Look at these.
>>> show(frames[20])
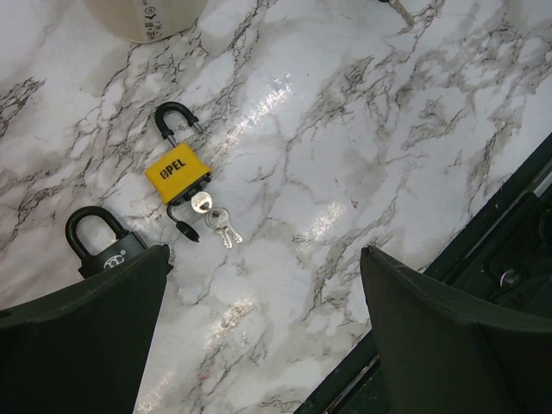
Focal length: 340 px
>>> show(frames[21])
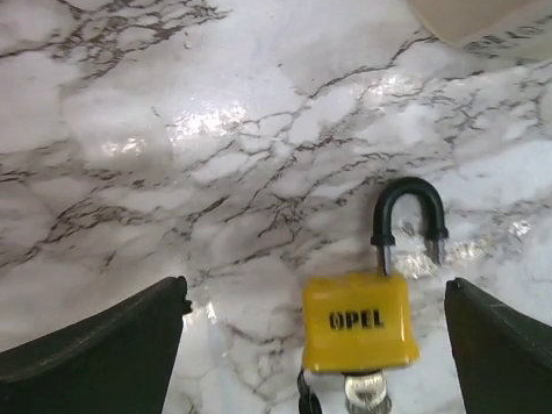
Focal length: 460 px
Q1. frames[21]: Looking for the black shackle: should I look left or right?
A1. right

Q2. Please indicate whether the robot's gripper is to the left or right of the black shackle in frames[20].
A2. right

